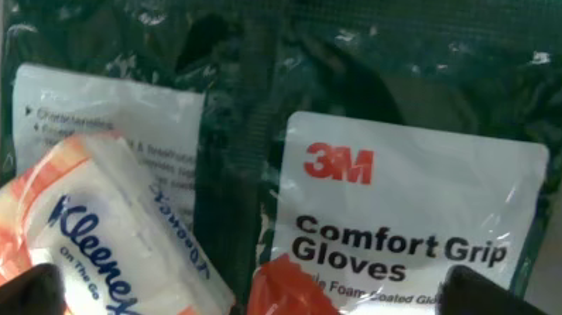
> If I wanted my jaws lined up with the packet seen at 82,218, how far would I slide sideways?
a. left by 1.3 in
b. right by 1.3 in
a
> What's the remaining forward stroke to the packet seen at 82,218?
0.2 in
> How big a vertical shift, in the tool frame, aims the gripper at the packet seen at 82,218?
up by 0.6 in
